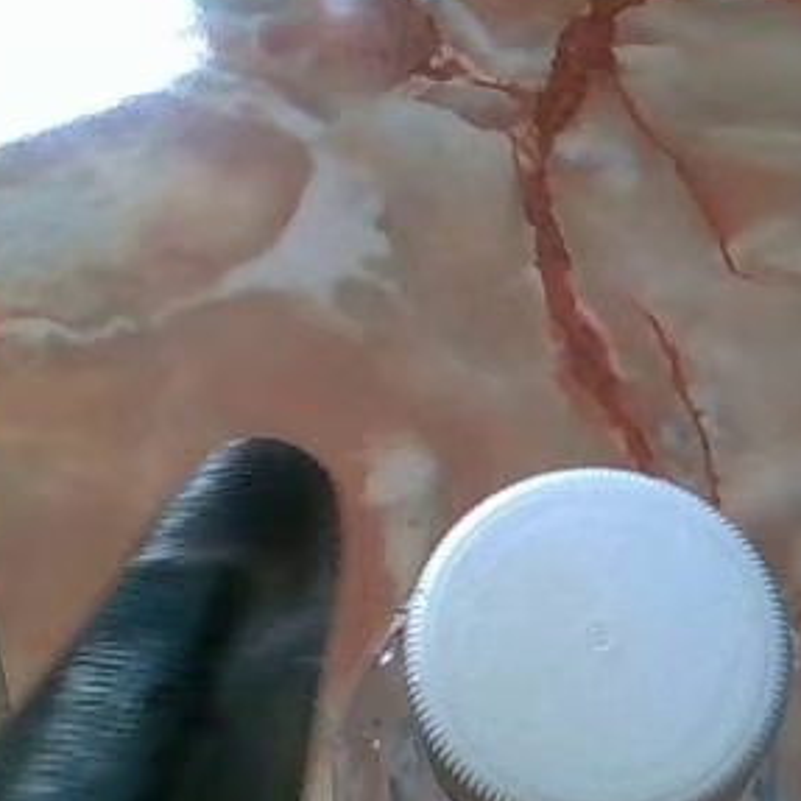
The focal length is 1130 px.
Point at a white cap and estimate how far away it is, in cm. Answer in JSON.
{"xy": [593, 618], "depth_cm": 8.1}
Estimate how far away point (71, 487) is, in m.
0.233
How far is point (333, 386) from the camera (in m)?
0.244
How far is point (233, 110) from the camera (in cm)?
28.3
